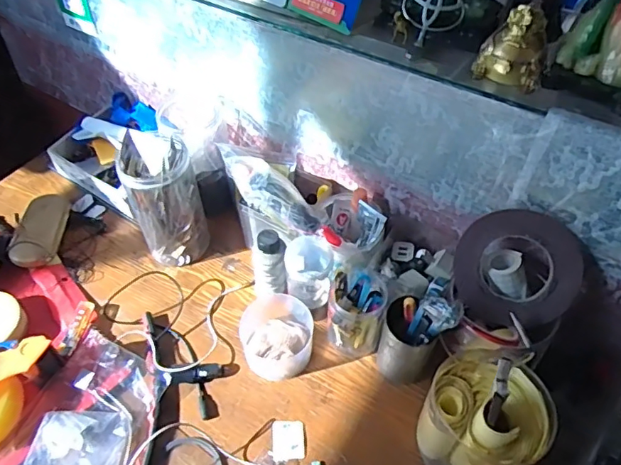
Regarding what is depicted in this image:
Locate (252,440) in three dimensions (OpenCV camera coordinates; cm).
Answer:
(-7.1, 25.3, 64.7)

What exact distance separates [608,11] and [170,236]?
1.989 feet

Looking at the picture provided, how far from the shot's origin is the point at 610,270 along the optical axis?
23.99 inches

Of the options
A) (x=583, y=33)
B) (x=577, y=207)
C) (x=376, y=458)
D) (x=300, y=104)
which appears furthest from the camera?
(x=300, y=104)

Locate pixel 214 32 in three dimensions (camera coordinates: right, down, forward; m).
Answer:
(-0.135, -0.281, 0.712)

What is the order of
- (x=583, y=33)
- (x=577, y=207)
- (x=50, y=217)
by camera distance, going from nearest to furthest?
(x=583, y=33)
(x=577, y=207)
(x=50, y=217)

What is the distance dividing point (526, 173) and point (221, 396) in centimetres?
46.2

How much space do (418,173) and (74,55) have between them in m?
0.664

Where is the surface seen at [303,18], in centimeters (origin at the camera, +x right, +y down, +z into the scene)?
(-0.9, -26.6, 63.1)

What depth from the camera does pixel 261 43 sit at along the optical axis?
67.2 centimetres

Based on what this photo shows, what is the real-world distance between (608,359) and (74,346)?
0.702 metres

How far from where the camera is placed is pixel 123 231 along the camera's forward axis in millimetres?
857

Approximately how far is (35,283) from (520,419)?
676 mm

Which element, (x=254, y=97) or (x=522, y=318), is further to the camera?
(x=254, y=97)

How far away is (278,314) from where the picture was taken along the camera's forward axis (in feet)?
2.442

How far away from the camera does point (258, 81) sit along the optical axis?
73.0 centimetres

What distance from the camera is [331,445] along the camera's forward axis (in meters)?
0.646

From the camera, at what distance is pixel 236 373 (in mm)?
700

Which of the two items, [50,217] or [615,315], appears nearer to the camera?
[615,315]

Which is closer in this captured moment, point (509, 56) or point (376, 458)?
point (509, 56)

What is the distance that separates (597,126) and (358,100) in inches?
10.47

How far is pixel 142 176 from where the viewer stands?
0.694 metres

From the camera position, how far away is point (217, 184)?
809 millimetres
